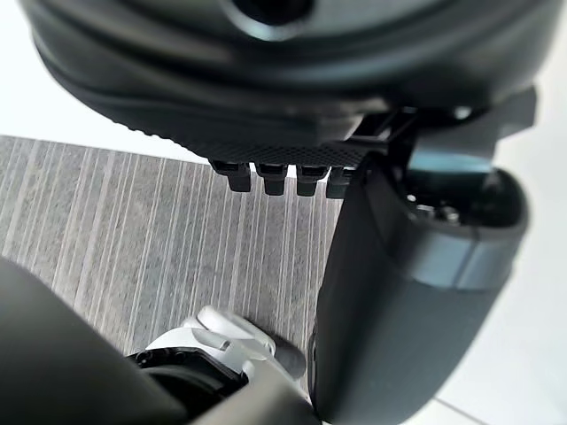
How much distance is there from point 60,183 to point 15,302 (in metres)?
0.769

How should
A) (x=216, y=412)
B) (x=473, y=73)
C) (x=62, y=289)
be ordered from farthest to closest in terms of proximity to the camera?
1. (x=62, y=289)
2. (x=216, y=412)
3. (x=473, y=73)

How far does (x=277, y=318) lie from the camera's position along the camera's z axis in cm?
64.9

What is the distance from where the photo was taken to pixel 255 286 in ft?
2.144

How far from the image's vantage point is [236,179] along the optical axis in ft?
0.420

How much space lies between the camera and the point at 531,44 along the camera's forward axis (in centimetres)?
3.6

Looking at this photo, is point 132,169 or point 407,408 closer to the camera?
point 407,408

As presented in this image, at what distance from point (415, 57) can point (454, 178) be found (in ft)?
0.066

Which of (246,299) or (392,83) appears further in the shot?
(246,299)

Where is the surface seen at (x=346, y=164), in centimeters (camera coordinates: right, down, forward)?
(1.4, -1.7, 7.2)

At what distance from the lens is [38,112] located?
1.645ft

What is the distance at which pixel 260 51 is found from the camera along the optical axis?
1.67 inches

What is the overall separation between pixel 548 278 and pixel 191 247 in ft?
2.058

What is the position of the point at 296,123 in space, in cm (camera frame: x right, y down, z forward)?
(0.0, -2.0, 5.3)

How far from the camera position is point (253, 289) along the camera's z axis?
65.1cm

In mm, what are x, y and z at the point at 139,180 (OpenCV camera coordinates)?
(-381, -111, 651)

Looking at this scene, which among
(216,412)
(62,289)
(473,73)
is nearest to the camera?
(473,73)

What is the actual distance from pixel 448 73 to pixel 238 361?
104mm

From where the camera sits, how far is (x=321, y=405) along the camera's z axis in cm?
7.3

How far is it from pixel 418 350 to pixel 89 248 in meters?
0.739

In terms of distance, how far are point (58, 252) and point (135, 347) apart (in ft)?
0.891

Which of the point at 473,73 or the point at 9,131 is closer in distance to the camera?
the point at 473,73

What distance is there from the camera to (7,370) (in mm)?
36
